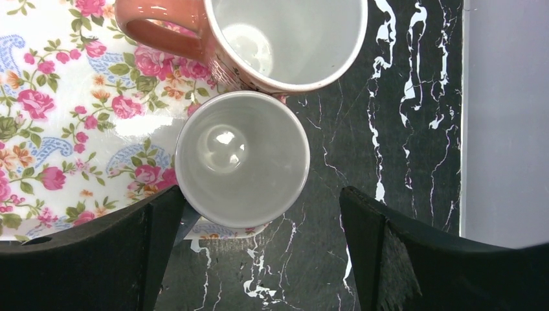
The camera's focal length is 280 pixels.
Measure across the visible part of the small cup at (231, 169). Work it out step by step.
True size ≈ 6.6 cm
Opposite edges: (194, 207), (290, 111)
Size in the image = √((290 - 194)² + (207 - 111)²) = 136 px
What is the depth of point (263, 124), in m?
0.164
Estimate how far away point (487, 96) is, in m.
0.321
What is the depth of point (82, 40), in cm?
18.7
